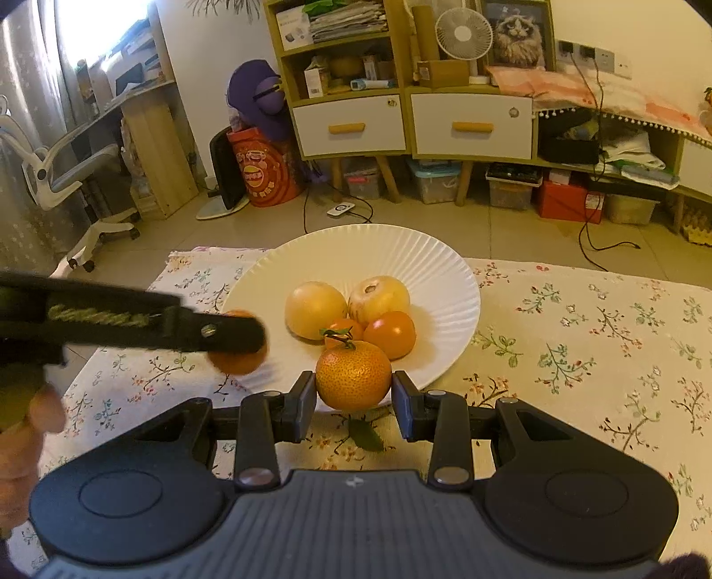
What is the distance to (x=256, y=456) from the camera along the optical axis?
0.062 metres

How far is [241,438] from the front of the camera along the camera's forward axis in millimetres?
72

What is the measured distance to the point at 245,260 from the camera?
39.6cm

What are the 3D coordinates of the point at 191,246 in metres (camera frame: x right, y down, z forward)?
(-0.642, -0.222, 1.192)

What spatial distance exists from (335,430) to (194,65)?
66.59 inches

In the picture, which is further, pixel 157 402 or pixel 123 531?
pixel 157 402

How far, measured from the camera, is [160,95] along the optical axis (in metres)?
1.247

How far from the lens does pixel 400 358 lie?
228mm

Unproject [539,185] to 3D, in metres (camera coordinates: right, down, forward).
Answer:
(0.574, -0.360, 0.858)

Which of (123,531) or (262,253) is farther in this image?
(262,253)

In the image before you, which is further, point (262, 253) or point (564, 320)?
point (262, 253)

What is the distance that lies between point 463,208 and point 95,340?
43.18 inches

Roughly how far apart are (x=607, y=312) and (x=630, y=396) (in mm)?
90

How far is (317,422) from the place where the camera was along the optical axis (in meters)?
0.225

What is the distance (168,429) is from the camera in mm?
72

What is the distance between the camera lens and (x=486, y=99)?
744mm

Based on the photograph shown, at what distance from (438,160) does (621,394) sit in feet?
3.306

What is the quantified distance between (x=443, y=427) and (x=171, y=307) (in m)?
0.092

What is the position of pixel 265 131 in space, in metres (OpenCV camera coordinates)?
(-0.322, -0.631, 1.074)

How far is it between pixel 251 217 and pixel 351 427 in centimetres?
120.1

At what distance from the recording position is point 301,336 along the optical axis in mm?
261

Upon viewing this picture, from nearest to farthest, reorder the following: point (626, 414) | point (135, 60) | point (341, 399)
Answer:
1. point (341, 399)
2. point (626, 414)
3. point (135, 60)

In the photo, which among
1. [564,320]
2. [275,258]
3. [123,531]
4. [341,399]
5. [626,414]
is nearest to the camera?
[123,531]
